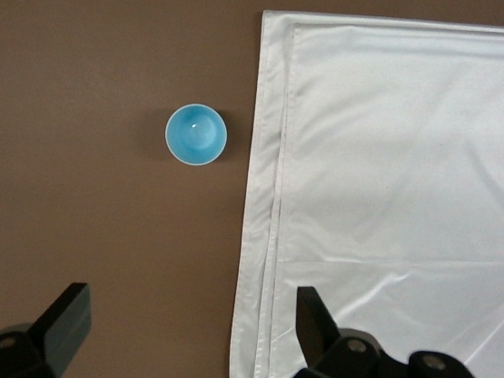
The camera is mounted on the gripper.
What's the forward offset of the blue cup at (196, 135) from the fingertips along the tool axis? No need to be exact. 36 cm.
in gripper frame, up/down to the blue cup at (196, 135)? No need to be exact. Up by 8 cm.
